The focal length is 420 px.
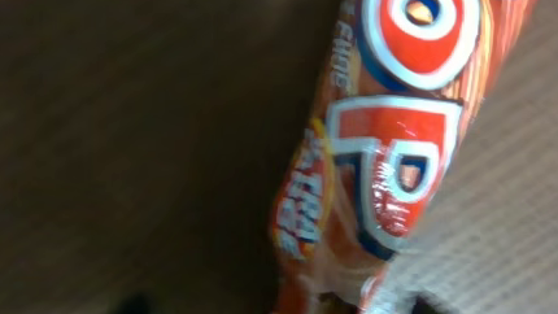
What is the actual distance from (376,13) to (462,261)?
0.076 m

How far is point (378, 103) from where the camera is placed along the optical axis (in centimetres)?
8.2

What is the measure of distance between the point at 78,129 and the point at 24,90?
0.015 m

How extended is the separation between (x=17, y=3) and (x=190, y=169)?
5.6cm

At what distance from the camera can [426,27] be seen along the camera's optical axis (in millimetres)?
81

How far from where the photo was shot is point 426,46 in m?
0.081

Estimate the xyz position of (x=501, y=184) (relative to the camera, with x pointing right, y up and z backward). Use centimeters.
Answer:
(6.3, -0.8, -11.9)

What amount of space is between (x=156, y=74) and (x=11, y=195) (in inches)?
1.84

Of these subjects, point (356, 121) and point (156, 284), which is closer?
point (356, 121)

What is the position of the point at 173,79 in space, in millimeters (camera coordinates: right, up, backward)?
(-26, 19, -105)

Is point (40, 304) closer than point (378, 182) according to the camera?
No

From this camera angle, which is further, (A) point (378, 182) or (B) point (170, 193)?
(B) point (170, 193)

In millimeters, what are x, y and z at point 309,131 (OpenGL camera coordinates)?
(7, 5, -91)

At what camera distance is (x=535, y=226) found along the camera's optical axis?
0.401 feet

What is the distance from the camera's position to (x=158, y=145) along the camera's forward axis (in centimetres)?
10.6

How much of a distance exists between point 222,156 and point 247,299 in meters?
0.039

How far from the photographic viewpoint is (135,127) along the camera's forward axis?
0.344ft

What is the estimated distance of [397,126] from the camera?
8.1 cm

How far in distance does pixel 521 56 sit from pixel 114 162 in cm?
11.2

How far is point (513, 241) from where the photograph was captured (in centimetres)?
12.1

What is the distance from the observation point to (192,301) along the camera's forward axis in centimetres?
11.1
